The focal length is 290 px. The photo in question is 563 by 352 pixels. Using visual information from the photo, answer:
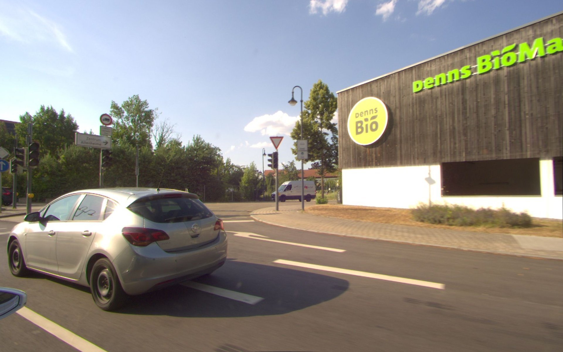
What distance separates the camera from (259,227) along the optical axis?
10.8 meters

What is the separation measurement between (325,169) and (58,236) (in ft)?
69.3

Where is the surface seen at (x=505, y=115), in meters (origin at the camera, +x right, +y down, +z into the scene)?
(10.54, -2.99, 13.58)

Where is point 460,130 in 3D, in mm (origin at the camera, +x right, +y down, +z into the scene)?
(9283, -2521, 14980)

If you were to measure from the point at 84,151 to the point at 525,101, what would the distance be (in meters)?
36.2

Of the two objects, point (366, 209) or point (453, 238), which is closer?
point (453, 238)

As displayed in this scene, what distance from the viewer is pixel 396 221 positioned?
37.7 ft

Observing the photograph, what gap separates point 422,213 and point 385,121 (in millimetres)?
8260

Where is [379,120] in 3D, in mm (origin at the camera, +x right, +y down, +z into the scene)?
(6212, -3691, 18267)

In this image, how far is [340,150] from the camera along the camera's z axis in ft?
69.2

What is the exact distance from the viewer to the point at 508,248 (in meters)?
6.90

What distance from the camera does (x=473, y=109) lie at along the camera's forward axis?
14587 mm

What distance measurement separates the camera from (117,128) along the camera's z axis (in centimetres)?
5237

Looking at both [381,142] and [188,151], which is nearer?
[381,142]

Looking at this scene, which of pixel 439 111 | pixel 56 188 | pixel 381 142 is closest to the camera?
pixel 439 111

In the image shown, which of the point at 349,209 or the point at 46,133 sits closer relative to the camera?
the point at 349,209

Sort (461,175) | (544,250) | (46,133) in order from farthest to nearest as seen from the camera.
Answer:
(46,133), (461,175), (544,250)

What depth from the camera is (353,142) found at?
66.2ft

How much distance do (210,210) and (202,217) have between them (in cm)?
36

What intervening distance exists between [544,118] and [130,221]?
16.3 metres

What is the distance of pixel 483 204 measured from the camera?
14273 millimetres

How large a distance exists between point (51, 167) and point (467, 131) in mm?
36380

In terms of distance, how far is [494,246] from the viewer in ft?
23.1
